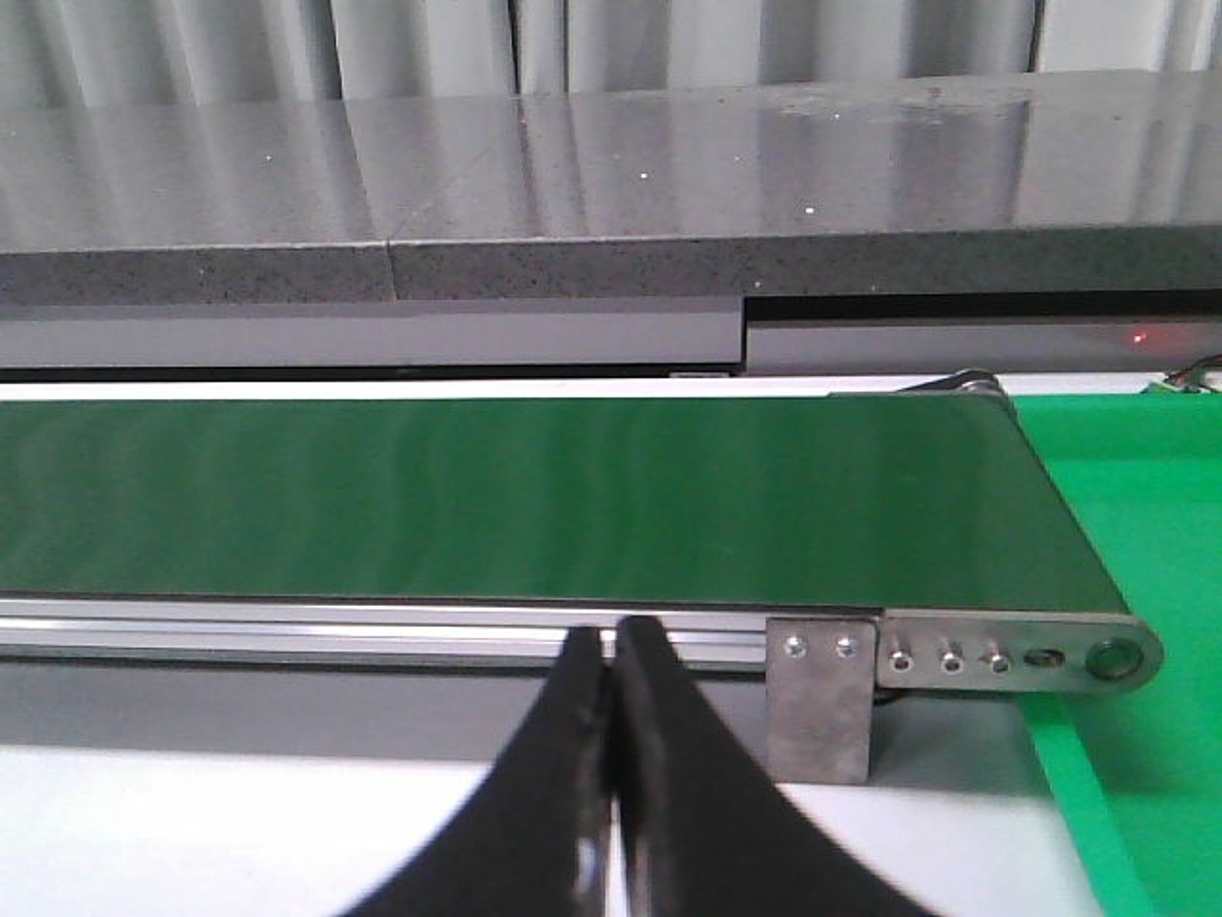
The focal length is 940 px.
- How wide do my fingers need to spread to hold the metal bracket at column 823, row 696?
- Around 0.033 m, I'd say.
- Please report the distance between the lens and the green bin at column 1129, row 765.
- I'd estimate 0.314 m.
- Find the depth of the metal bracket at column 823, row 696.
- I'd say 0.301 m.
